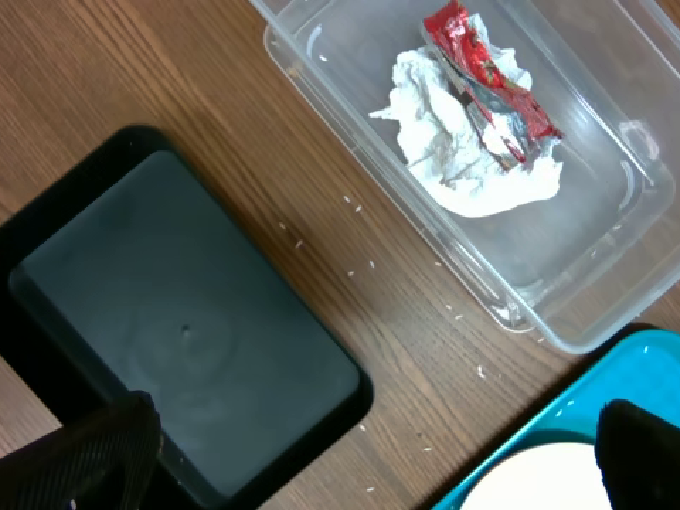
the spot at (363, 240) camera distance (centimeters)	37.4
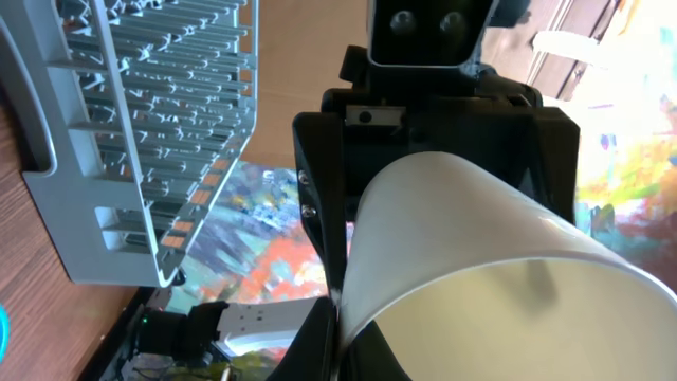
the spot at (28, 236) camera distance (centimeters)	32.8
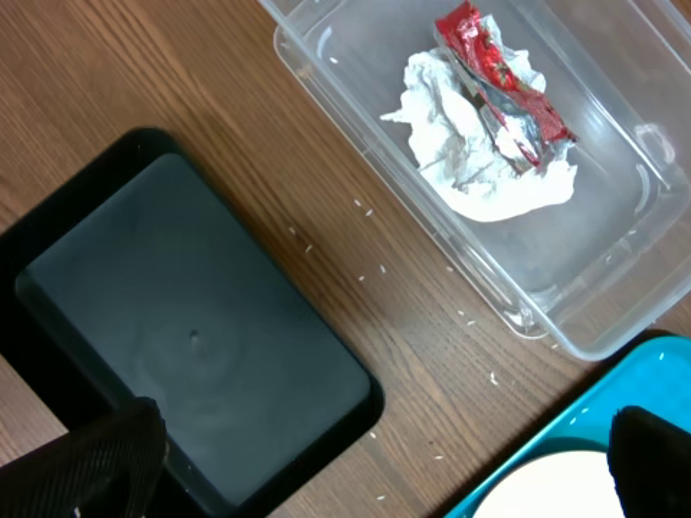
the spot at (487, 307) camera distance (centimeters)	36.7
